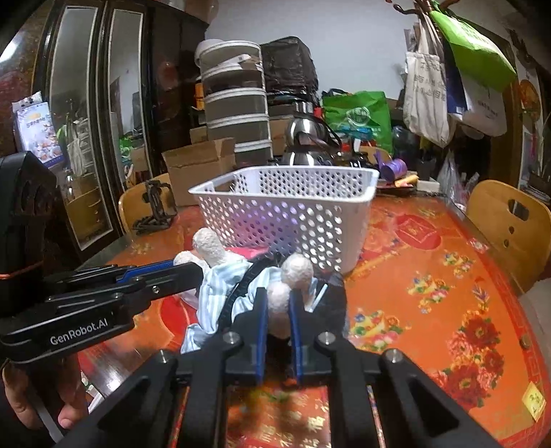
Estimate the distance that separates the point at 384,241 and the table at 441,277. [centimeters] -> 14.0 cm
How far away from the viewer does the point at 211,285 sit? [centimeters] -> 14.4 cm
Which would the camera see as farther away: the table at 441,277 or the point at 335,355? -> the table at 441,277
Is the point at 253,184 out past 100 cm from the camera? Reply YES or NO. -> NO
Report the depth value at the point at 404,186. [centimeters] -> 58.4 cm
